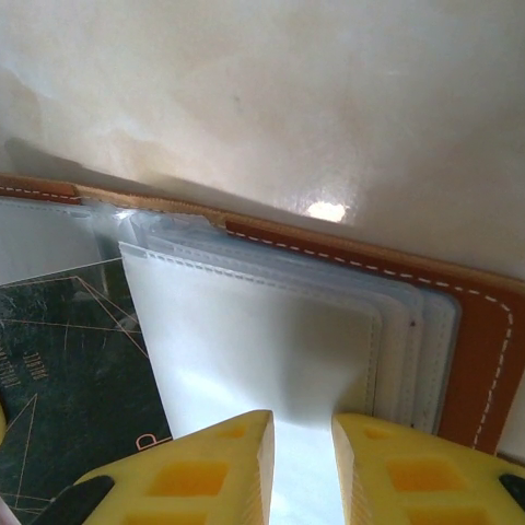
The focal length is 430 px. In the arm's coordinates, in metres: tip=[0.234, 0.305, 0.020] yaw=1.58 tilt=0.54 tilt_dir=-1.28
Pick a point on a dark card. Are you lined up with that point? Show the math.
Dark card: at (56, 338)
Where the gripper would land: (310, 427)
Error right in the image ≈ -0.059 m
Error up in the image ≈ 0.013 m
Image right, in the arm's axes = (cos(yaw), sin(yaw)) = (cos(1.58), sin(1.58)) = (-0.009, 1.000)
Image up, in the arm's axes = (-sin(yaw), cos(yaw)) = (-1.000, -0.009)
Move = error right × image right + error up × image up = -0.059 × (-0.009, 1.000) + 0.013 × (-1.000, -0.009) = (-0.012, -0.059) m
New position = tip + move = (0.234, 0.305) + (-0.012, -0.059) = (0.222, 0.246) m
Distance to move = √((-0.012)² + (-0.059)²) = 0.060 m
Lined up (within 0.02 m)? 0.060 ≥ 0.02, so no
